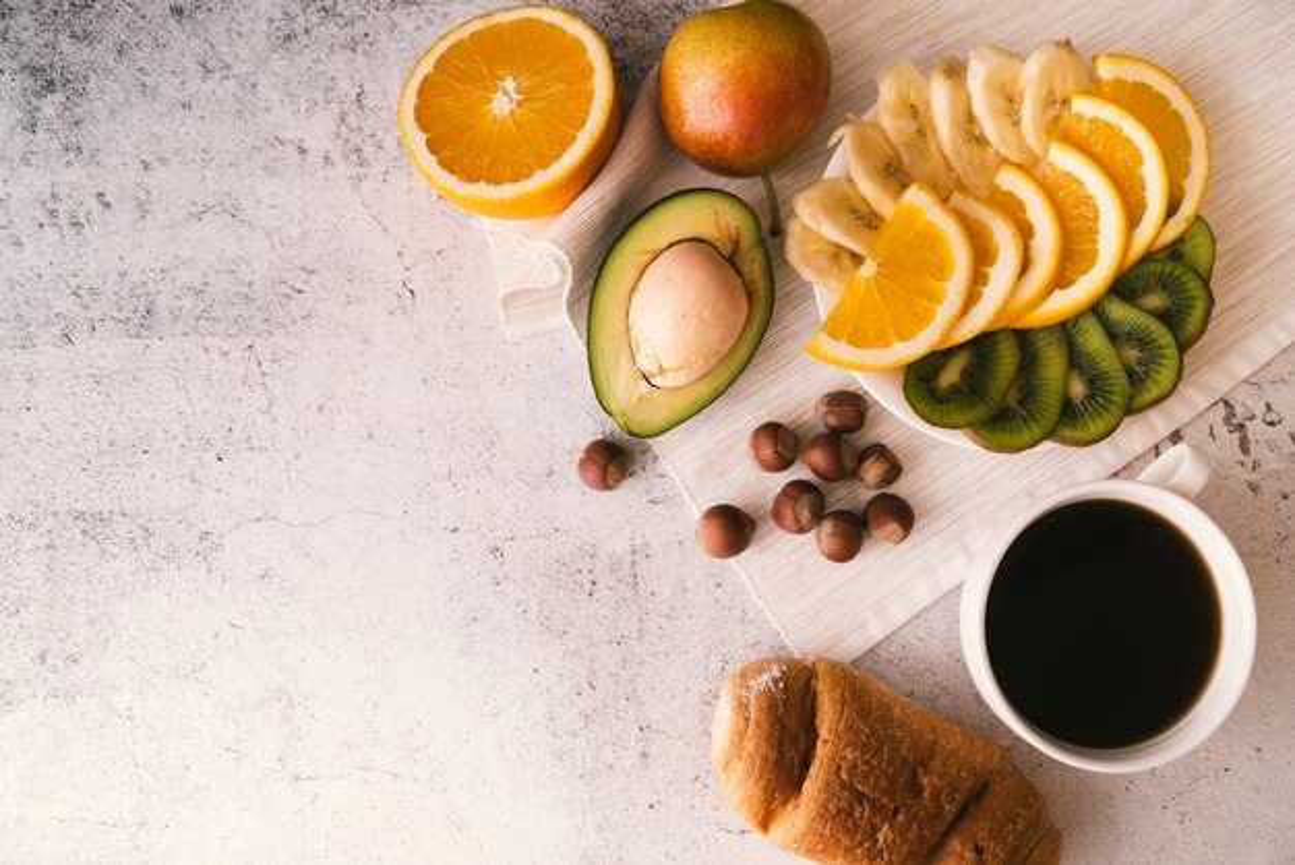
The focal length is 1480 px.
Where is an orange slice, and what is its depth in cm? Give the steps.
Location: (1165, 129)
Edge pixels: (1126, 54), (1198, 212)
Size in the image = sqrt((1198 - 1126)**2 + (212 - 54)**2) = 174 px
Real size ~ 6.3 cm
Distance from the camera = focal length * real size / size in the image = 1480 * 6.3 / 174 = 53.6 cm
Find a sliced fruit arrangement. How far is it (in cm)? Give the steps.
Location: (1027, 247)
Edge pixels: (816, 284), (1205, 193)
Size in the image = sqrt((1205 - 816)**2 + (284 - 193)**2) = 400 px
Real size ~ 14.6 cm
Distance from the camera = focal length * real size / size in the image = 1480 * 14.6 / 400 = 54.0 cm
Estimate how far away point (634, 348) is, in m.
0.564
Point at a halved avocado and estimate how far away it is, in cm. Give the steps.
Location: (623, 282)
Edge pixels: (623, 429), (723, 191)
Size in the image = sqrt((723 - 623)**2 + (429 - 191)**2) = 258 px
Real size ~ 9.9 cm
Distance from the camera = focal length * real size / size in the image = 1480 * 9.9 / 258 = 56.8 cm
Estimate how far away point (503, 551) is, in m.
0.622
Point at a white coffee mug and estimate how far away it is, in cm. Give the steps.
Location: (1229, 590)
Edge pixels: (1064, 760), (1200, 458)
Size in the image = sqrt((1200 - 1064)**2 + (760 - 458)**2) = 331 px
Real size ~ 11.9 cm
Distance from the camera = focal length * real size / size in the image = 1480 * 11.9 / 331 = 53.2 cm
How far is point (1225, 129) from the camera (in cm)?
58.2
